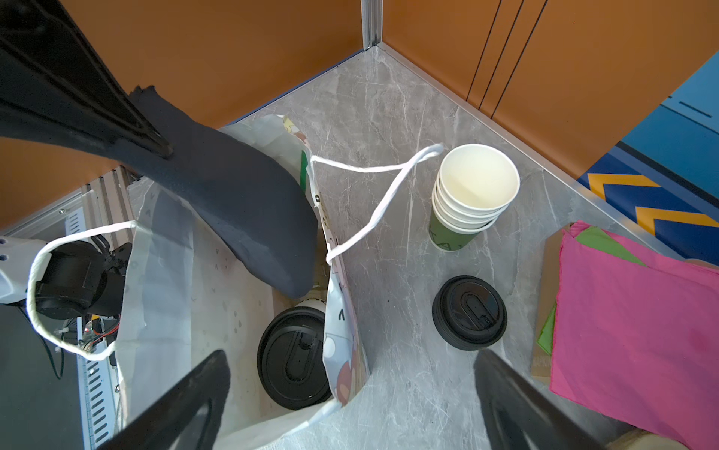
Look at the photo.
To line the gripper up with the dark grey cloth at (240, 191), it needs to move 71 millimetres left.
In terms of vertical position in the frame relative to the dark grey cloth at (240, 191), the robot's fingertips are further down.
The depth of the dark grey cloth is 167 millimetres.
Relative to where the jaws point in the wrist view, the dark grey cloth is 27 millimetres up.
